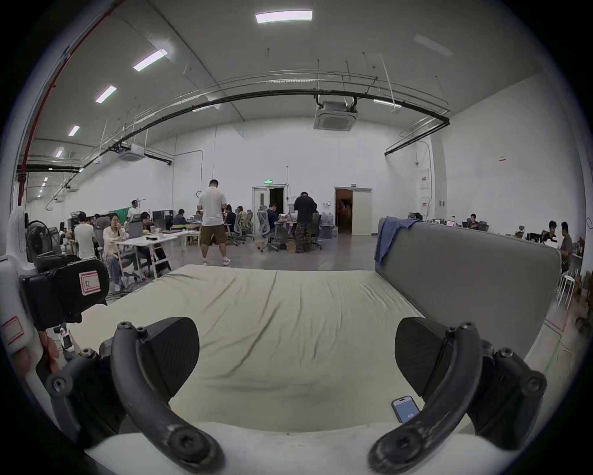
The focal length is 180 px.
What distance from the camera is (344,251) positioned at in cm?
465.3

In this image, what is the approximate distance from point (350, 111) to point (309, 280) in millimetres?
3894

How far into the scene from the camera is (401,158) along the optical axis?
263.94 inches

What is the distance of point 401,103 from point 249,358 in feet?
16.54

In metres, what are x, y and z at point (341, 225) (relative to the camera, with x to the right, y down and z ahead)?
(2.014, -0.528, 7.699)

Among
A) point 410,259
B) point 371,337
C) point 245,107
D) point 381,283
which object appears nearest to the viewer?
point 371,337

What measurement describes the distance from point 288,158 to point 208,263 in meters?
5.50

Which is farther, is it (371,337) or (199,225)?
(199,225)

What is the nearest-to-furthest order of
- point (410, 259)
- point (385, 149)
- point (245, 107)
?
point (410, 259), point (245, 107), point (385, 149)

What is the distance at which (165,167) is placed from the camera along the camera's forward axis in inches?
284.05

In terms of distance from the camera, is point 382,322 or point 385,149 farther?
point 385,149

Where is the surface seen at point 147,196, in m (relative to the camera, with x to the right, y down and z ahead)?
(-8.481, -2.363, 7.481)

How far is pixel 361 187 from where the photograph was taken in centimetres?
704.6

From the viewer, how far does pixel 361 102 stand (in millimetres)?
5048

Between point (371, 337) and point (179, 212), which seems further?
point (179, 212)

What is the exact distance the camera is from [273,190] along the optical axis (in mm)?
7256

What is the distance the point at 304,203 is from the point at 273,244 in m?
1.37

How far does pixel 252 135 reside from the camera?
687.6 cm

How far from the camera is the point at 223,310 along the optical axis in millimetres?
911

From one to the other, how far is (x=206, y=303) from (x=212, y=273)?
1.826 feet

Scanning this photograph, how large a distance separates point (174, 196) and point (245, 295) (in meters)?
8.97

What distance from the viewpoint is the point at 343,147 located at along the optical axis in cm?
682.1

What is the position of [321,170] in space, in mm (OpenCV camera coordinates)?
(1036, -2833, 7034)
